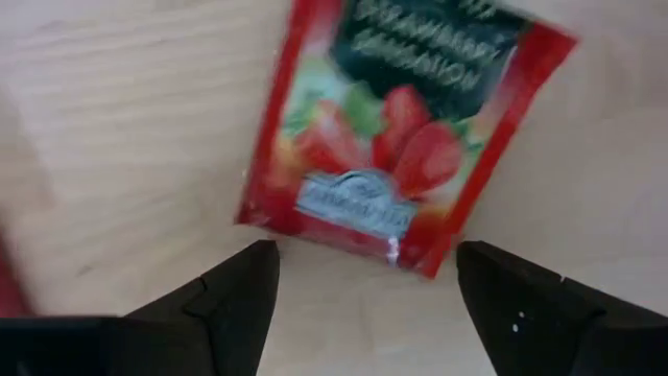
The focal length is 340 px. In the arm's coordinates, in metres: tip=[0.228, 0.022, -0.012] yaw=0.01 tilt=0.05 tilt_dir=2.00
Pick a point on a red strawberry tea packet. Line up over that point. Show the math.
Red strawberry tea packet: at (402, 136)
Where the gripper would land: (368, 246)
Error right in the picture ≈ 0.008 m
Error up in the picture ≈ 0.036 m
Picture right, in the arm's axes = (cos(yaw), sin(yaw)) = (cos(0.01), sin(0.01)) = (1.000, 0.010)
Picture up, in the arm's axes = (-sin(yaw), cos(yaw)) = (-0.010, 1.000)
Move = error right × picture right + error up × picture up = 0.008 × (1.000, 0.010) + 0.036 × (-0.010, 1.000) = (0.008, 0.036) m
Goal = tip + move = (0.228, 0.022) + (0.008, 0.036) = (0.236, 0.058) m
Distance to move = √(0.008² + 0.036²) = 0.037 m
Lined up before moving (within 0.02 m)? 0.037 ≥ 0.02, so no
